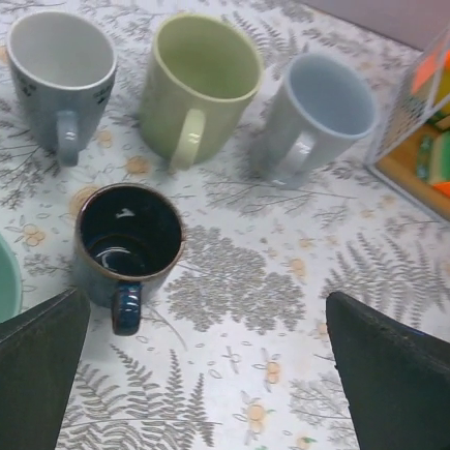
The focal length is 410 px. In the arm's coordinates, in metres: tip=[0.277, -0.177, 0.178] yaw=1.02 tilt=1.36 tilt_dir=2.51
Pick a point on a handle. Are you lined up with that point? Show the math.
Handle: pixel (182, 159)
Going straight down, the gripper lands at: (126, 372)
Gap right in the picture ≈ 0.012 m
Gap up in the picture ≈ 0.135 m
Picture right, in the arm's axes = (cos(yaw), sin(yaw)) = (cos(1.02), sin(1.02)) = (0.523, 0.852)
Picture up, in the arm's axes = (-sin(yaw), cos(yaw)) = (-0.852, 0.523)
Move = gap right × picture right + gap up × picture up = 0.012 × (0.523, 0.852) + 0.135 × (-0.852, 0.523) = (-0.109, 0.081) m
New position = tip + move = (0.277, -0.177) + (-0.109, 0.081) = (0.168, -0.096) m
Distance to move = √((-0.109)² + 0.081²) = 0.136 m
Lined up (within 0.02 m)? 0.136 ≥ 0.02, so no
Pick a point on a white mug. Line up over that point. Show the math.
White mug: pixel (323, 108)
Going straight down, the gripper lands at: (126, 372)
Gap right in the picture ≈ 0.137 m
Gap up in the picture ≈ 0.226 m
Picture right, in the arm's axes = (cos(yaw), sin(yaw)) = (cos(1.02), sin(1.02)) = (0.523, 0.852)
Picture up, in the arm's axes = (-sin(yaw), cos(yaw)) = (-0.852, 0.523)
Move = gap right × picture right + gap up × picture up = 0.137 × (0.523, 0.852) + 0.226 × (-0.852, 0.523) = (-0.121, 0.235) m
New position = tip + move = (0.277, -0.177) + (-0.121, 0.235) = (0.156, 0.058) m
Distance to move = √((-0.121)² + 0.235²) = 0.264 m
Lined up before the move (within 0.02 m)? 0.264 ≥ 0.02, so no
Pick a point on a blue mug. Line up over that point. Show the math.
Blue mug: pixel (129, 242)
Going straight down, the gripper lands at: (126, 372)
Gap right in the picture ≈ -0.011 m
Gap up in the picture ≈ 0.087 m
Picture right, in the arm's axes = (cos(yaw), sin(yaw)) = (cos(1.02), sin(1.02)) = (0.523, 0.852)
Picture up, in the arm's axes = (-sin(yaw), cos(yaw)) = (-0.852, 0.523)
Move = gap right × picture right + gap up × picture up = -0.011 × (0.523, 0.852) + 0.087 × (-0.852, 0.523) = (-0.080, 0.036) m
New position = tip + move = (0.277, -0.177) + (-0.080, 0.036) = (0.197, -0.141) m
Distance to move = √((-0.080)² + 0.036²) = 0.088 m
Lined up before the move (within 0.02 m)? 0.088 ≥ 0.02, so no
